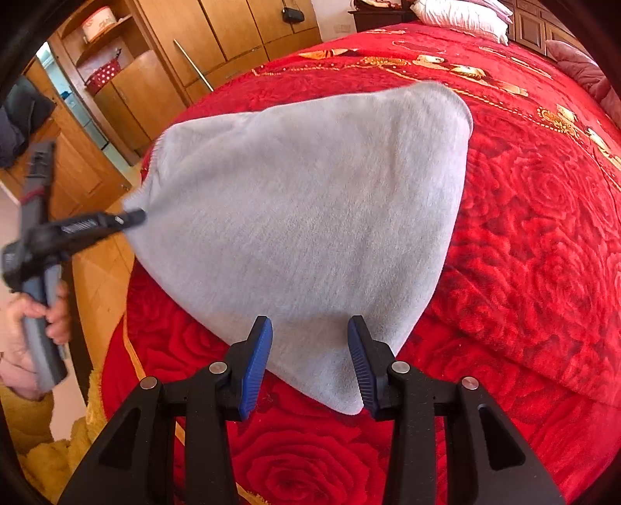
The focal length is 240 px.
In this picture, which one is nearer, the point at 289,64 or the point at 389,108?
the point at 389,108

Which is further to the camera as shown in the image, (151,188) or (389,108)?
(151,188)

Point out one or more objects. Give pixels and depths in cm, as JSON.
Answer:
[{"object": "pants", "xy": [310, 202], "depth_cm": 12.8}]

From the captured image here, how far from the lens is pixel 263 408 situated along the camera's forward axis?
113 mm

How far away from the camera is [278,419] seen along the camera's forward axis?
0.109 metres

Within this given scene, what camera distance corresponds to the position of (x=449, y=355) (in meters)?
0.095

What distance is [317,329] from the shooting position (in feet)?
0.372

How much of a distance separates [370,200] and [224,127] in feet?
0.491

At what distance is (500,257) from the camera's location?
3.70 inches

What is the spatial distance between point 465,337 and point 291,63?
1.578ft

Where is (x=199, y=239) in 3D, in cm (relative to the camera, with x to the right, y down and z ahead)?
(-7.7, -1.5, 15.3)

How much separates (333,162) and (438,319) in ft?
0.331

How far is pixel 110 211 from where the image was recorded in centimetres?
120.7

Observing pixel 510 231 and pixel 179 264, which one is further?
pixel 179 264

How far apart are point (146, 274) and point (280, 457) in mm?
187

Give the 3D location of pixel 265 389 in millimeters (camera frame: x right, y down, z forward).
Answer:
(-25, 72, 119)

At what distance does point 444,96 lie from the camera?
10.3cm

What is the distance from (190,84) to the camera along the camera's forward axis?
1141mm
